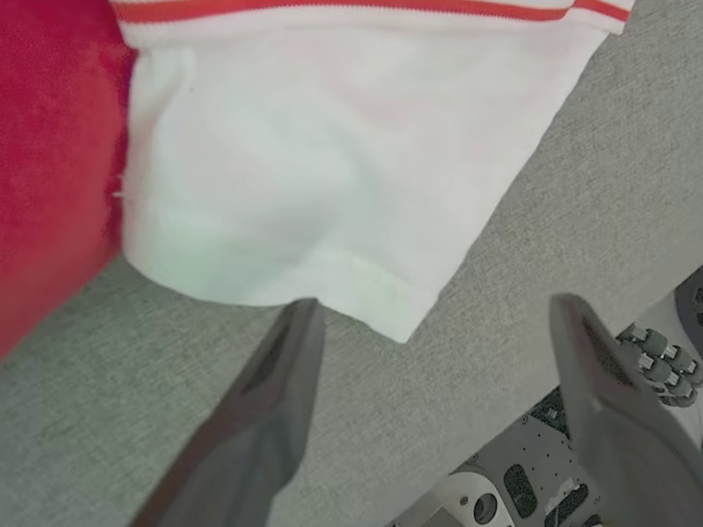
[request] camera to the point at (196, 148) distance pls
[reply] Maybe 12.8 centimeters.
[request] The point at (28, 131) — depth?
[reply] Close to 11.6 centimeters.
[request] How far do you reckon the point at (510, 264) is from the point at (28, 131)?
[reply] Close to 14.7 centimeters.
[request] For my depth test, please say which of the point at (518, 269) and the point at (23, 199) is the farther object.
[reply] The point at (518, 269), by depth.
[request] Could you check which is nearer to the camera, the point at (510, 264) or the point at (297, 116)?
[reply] That would be the point at (297, 116).
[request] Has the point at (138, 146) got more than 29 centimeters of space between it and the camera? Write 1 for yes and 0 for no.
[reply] 0
